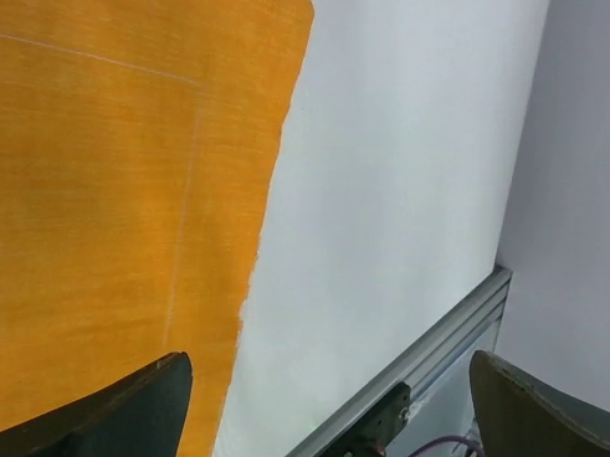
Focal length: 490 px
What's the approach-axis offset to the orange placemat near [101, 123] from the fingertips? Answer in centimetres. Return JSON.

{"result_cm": 7.2}

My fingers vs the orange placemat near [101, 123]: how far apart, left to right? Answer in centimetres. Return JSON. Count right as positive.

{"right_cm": -8.0}

